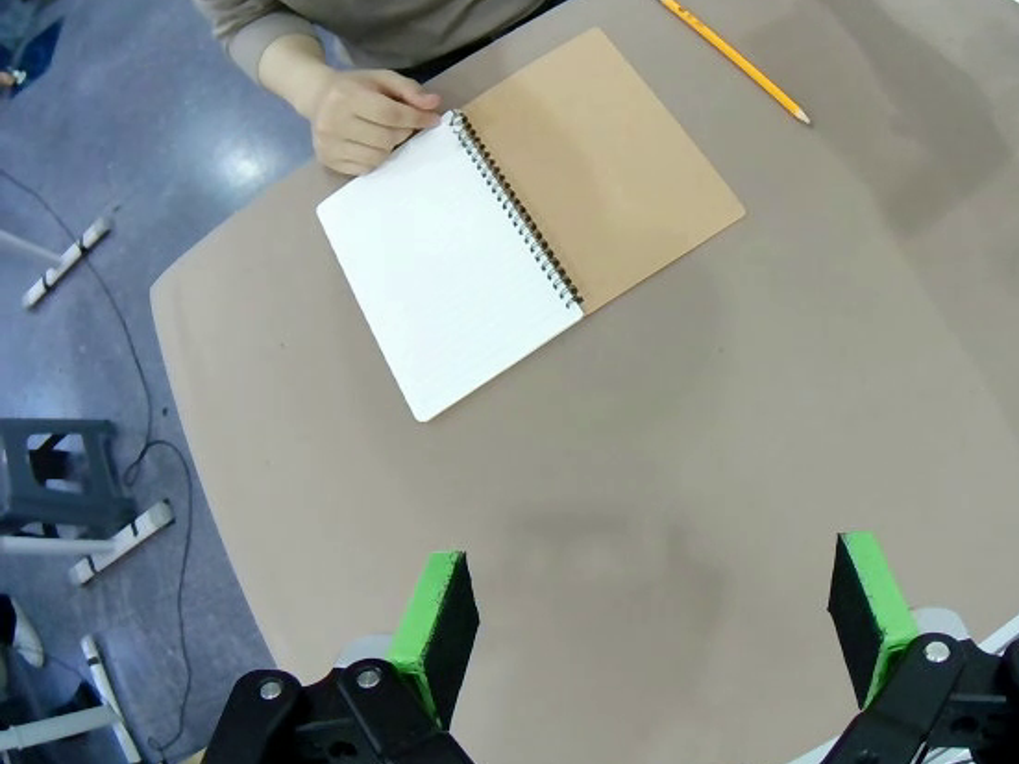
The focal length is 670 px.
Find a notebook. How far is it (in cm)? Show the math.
Pixel: (557, 191)
Edge pixels: (365, 313), (669, 116)
Apparent size = √((669 − 365)² + (313 − 116)²) = 362 px
Physical size ≈ 27.6 cm
Distance from the camera = focal length × physical size ÷ apparent size = 670 × 27.6 ÷ 362 = 51.1 cm
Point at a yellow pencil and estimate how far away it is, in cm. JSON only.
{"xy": [675, 8], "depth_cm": 49.3}
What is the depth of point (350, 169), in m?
0.507
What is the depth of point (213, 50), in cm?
175.6
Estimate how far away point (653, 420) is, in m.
0.444
